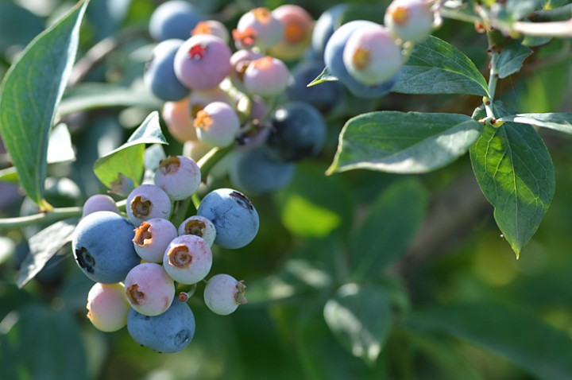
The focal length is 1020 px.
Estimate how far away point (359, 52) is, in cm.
19.1
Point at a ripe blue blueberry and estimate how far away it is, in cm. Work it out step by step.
Location: (105, 246)
Edges: (94, 212), (114, 282)
Apparent size = √((114 - 94)² + (282 - 212)²) = 73 px
Physical size ≈ 1.5 cm
Distance = focal length × physical size / apparent size = 1020 × 1.5 / 73 = 21.0 cm
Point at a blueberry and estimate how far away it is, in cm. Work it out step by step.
Location: (341, 67)
Edges: (336, 30), (369, 98)
Apparent size = √((369 - 336)² + (98 - 30)²) = 76 px
Physical size ≈ 1.6 cm
Distance = focal length × physical size / apparent size = 1020 × 1.6 / 76 = 21.5 cm
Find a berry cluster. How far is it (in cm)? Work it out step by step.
Location: (160, 256)
Edges: (98, 327), (218, 189)
Apparent size = √((218 - 98)² + (327 - 189)²) = 183 px
Physical size ≈ 3.7 cm
Distance = focal length × physical size / apparent size = 1020 × 3.7 / 183 = 20.6 cm
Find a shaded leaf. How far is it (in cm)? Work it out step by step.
Location: (403, 141)
Edges: (338, 148), (480, 133)
Apparent size = √((480 - 338)² + (148 - 133)²) = 143 px
Physical size ≈ 2.7 cm
Distance = focal length × physical size / apparent size = 1020 × 2.7 / 143 = 19.3 cm
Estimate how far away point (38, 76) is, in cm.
24.1
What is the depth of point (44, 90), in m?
0.241
